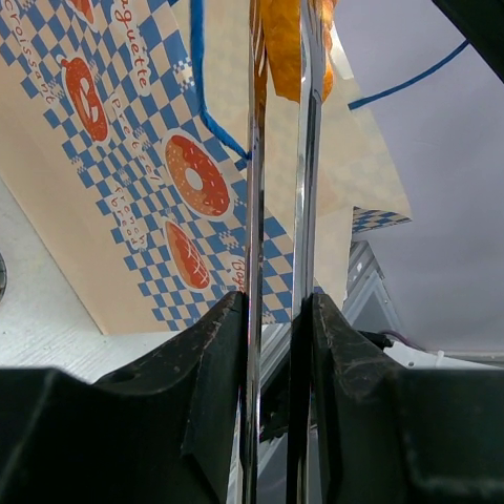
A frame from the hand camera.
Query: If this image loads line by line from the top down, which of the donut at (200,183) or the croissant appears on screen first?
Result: The croissant
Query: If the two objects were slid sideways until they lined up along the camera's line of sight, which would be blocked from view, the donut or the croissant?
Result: The donut
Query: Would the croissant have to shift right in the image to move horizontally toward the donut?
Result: No
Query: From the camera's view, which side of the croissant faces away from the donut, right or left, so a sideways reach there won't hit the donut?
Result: Right
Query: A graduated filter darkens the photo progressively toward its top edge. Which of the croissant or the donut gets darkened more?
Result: The croissant
